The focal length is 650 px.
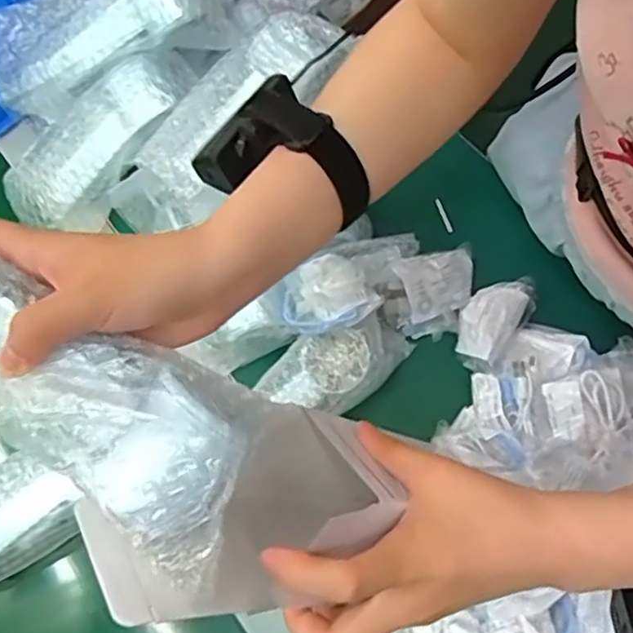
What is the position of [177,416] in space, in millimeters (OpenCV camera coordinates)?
(-57, 41, 267)

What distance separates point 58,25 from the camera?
21.56 inches

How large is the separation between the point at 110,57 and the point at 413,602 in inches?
17.80

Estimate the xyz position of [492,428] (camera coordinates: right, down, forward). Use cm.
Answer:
(12.9, 8.2, 47.8)

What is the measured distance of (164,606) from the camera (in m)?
0.27

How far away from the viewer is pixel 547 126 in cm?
45.7

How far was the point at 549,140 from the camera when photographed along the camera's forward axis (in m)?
0.45

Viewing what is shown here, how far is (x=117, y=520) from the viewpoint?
27.0cm

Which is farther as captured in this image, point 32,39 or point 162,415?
point 32,39

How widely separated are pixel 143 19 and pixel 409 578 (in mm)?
439

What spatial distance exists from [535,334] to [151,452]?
0.34 metres

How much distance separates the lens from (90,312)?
0.27 metres

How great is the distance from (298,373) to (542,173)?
230 millimetres

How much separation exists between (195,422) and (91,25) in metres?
0.39

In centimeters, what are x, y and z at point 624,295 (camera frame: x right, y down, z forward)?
(20.4, -1.4, 42.4)

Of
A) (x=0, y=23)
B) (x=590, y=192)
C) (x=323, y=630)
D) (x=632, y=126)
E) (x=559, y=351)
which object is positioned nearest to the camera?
(x=632, y=126)

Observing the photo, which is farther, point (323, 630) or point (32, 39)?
point (32, 39)

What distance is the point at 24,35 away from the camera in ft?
1.78

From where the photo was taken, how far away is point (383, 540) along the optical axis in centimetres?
29.1

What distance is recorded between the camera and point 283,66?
0.49m

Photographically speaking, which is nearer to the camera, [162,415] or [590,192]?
[162,415]

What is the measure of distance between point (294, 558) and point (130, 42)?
418 mm

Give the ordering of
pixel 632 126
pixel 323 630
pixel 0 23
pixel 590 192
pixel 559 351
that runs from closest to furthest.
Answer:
pixel 632 126 < pixel 323 630 < pixel 590 192 < pixel 559 351 < pixel 0 23
